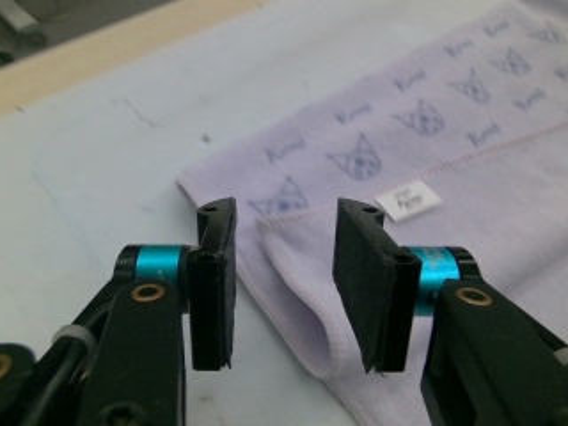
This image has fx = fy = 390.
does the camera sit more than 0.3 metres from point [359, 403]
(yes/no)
No.
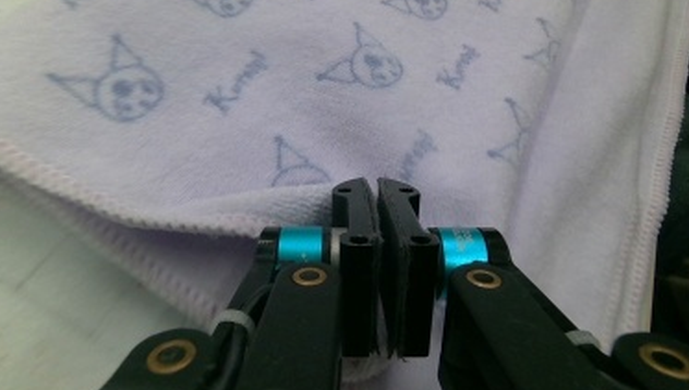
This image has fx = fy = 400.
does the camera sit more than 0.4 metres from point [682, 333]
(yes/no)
No.
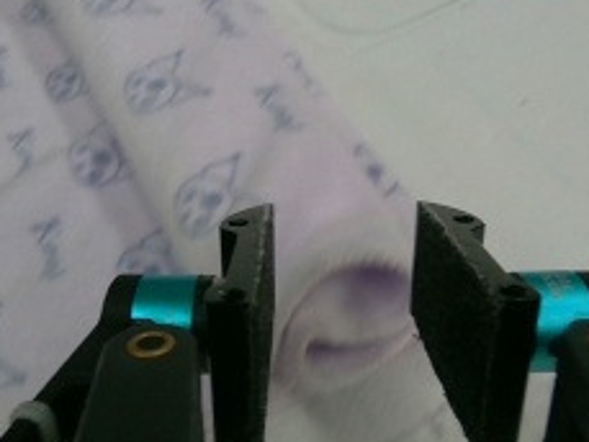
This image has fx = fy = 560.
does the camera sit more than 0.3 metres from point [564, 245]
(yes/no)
No.
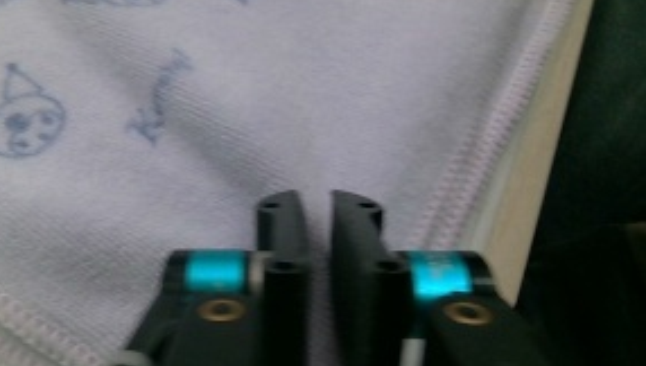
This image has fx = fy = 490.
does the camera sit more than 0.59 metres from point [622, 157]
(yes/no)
No.
